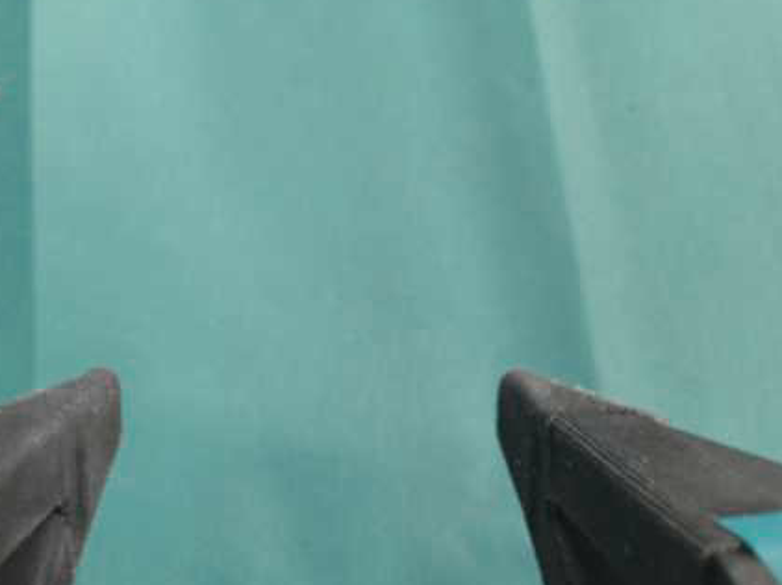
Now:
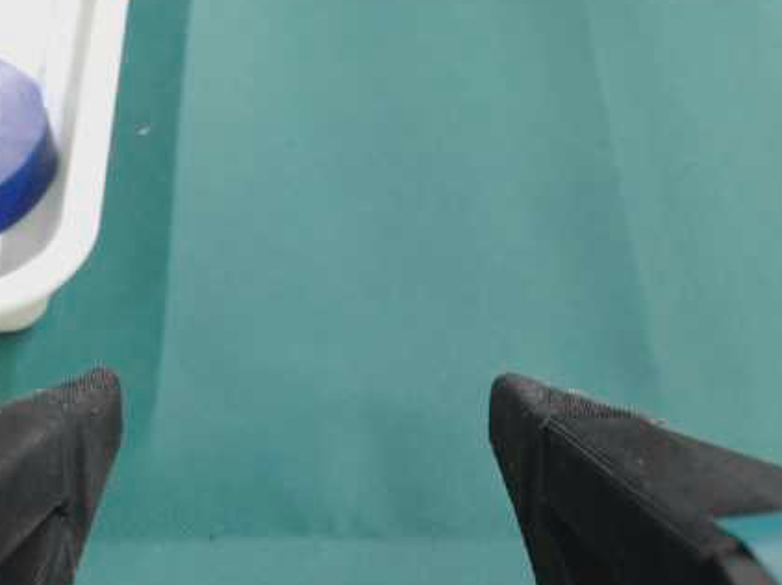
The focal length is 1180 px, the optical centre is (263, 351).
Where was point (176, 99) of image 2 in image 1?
[26, 44]
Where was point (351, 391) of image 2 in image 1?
[255, 429]
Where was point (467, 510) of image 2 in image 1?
[393, 572]
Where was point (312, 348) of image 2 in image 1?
[207, 376]
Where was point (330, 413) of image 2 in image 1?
[233, 460]
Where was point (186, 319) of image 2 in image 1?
[59, 346]
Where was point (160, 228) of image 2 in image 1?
[20, 226]
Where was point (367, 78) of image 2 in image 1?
[251, 2]
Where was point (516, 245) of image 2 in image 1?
[433, 223]
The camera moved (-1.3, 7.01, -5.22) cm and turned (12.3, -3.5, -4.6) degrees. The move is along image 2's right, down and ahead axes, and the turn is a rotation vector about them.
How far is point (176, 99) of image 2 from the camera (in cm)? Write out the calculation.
Match in image 1: (26, 44)
Lens distortion: small
Without the rotation = (26, 44) rotated by (-12.3, 3.5, 4.6) degrees = (121, 291)
Disparity in y = 291 − 99 = 192 px
Pixels from centre = 291 − 351 = -60 px
Depth = (focal length × move down − pixels from centre × move ahead) ÷ disparity = (1180 × 7.01 − (-60) × (-5.22)) ÷ 192 = (8271.8 − 313.2) ÷ 192 = 7958.6 ÷ 192 = 41.5 cm
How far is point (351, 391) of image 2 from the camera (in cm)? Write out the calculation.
Match in image 1: (255, 429)
Lens distortion: small
Without the rotation = (255, 429) rotated by (-12.3, 3.5, 4.6) degrees = (311, 693)
Disparity in y = 693 − 391 = 302 px
Pixels from centre = 693 − 351 = 342 px
Depth = (focal length × move down − pixels from centre × move ahead) ÷ disparity = (1180 × 7.01 − 342 × (-5.22)) ÷ 302 = (8271.8 − (-1785.24)) ÷ 302 = 10057.04 ÷ 302 = 33.3 cm
